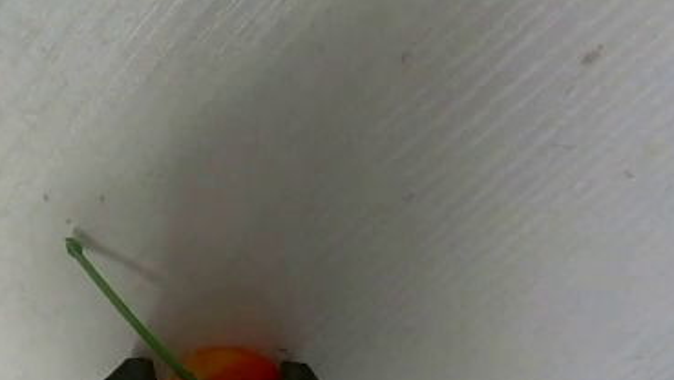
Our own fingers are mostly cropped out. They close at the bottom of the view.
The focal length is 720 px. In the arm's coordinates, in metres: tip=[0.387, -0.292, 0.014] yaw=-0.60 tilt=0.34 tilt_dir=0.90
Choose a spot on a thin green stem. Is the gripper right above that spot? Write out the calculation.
Thin green stem: at (75, 245)
Going straight down, the gripper lands at: (216, 378)
Gap right in the image ≈ -0.026 m
Gap up in the image ≈ 0.032 m
Image right, in the arm's axes = (cos(yaw), sin(yaw)) = (cos(-0.60), sin(-0.60)) = (0.825, -0.565)
Image up, in the arm's axes = (-sin(yaw), cos(yaw)) = (0.565, 0.825)
Move = gap right · image right + gap up · image up = -0.026 · (0.825, -0.565) + 0.032 · (0.565, 0.825) = (-0.003, 0.041) m
Goal = tip + move = (0.387, -0.292) + (-0.003, 0.041) = (0.384, -0.251) m
Distance to move = √((-0.003)² + 0.041²) = 0.041 m
Lined up (within 0.02 m)? 0.041 ≥ 0.02, so no
